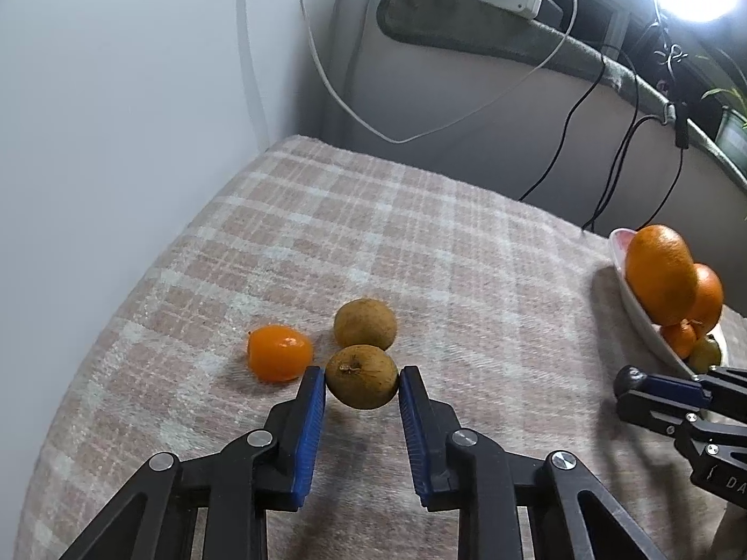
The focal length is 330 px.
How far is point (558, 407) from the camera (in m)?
0.15
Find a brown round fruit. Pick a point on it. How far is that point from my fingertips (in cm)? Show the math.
Where the fingertips would meet: pixel (362, 377), depth ≈ 13.1 cm
Brown round fruit: pixel (361, 374), depth ≈ 11.3 cm
Forward = object depth − fingertip depth = 11.3 − 13.1 = -1.8 cm
Right of the fingertips ≈ 0.0 cm
Down from the fingertips ≈ -0.6 cm
Straight-line distance = √(forward² + right² + down²) = √((-1.8)² + 0.0² + (-0.6)²) = 1.9 cm
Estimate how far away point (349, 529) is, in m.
0.10
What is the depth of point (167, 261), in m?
0.17
